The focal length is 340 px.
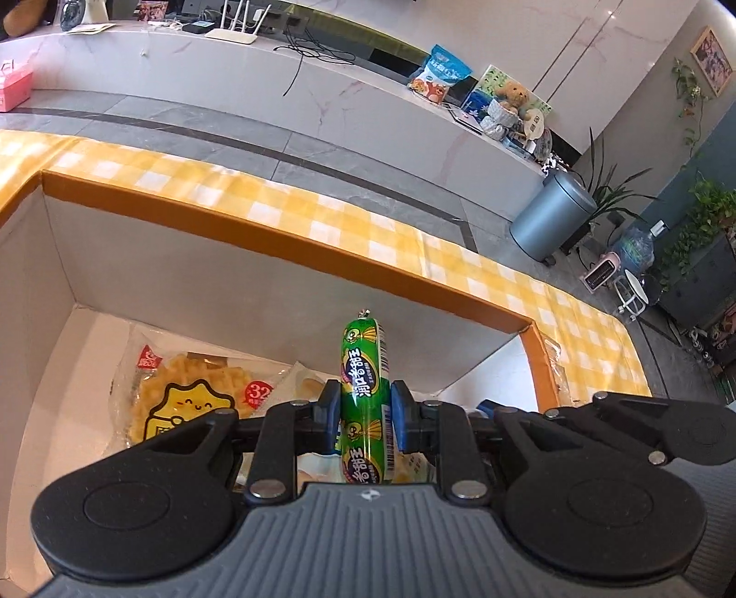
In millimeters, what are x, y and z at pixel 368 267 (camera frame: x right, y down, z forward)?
(0, -18, 159)

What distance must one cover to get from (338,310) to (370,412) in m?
0.066

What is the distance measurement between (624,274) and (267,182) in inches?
87.26

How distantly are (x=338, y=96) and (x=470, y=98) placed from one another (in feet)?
2.034

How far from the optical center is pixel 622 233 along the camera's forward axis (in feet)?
6.076

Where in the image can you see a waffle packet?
(184, 405)

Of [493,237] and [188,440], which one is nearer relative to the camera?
[188,440]

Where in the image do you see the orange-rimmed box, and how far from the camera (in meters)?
[285,239], 0.146 meters

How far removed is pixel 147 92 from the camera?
38.14 inches

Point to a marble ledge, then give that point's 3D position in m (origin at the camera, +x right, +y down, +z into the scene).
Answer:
(230, 60), at (-0.504, -0.904, 0.940)

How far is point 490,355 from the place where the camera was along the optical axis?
0.217 m

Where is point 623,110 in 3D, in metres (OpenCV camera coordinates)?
(1.342, -1.033, 1.194)

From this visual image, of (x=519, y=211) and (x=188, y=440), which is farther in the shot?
(x=519, y=211)

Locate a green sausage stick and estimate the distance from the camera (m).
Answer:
(365, 405), 0.136 m

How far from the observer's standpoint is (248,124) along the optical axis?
112.4 cm

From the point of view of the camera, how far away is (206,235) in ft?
0.464

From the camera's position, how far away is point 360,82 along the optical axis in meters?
1.054

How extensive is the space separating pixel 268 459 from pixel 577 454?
0.071 metres

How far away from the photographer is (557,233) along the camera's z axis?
52.35 inches

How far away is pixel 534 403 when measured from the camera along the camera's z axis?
17.0 cm

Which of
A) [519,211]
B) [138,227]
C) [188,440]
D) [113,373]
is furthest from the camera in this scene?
[519,211]

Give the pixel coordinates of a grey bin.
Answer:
(552, 221)
